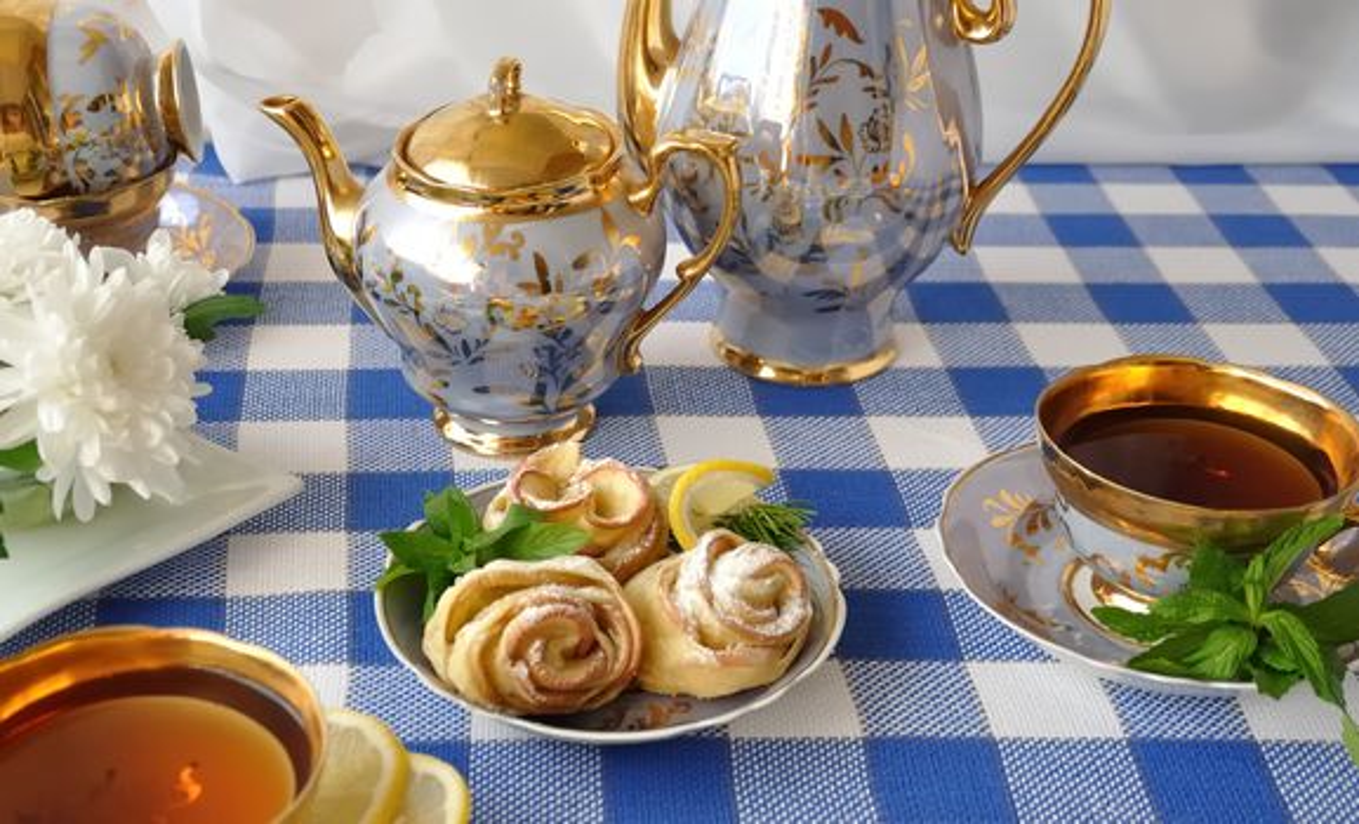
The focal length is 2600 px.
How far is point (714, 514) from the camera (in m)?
0.894
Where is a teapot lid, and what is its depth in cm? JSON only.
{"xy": [507, 149], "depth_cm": 92.5}
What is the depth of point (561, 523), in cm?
84.6
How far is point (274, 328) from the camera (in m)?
1.082
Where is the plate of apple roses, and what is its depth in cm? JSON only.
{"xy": [611, 599], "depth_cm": 81.4}
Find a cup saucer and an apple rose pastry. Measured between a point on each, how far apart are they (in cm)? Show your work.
Cup saucer: pixel (1049, 573), depth: about 90.1 cm
Apple rose pastry: pixel (535, 636), depth: about 79.7 cm
Offset across the image: about 17.2 cm
Depth offset = 90.1 - 79.7 = 10.4 cm
Straight-line distance = sqrt(offset across the image^2 + depth offset^2) = sqrt(17.2^2 + 10.4^2) = 20.1 cm
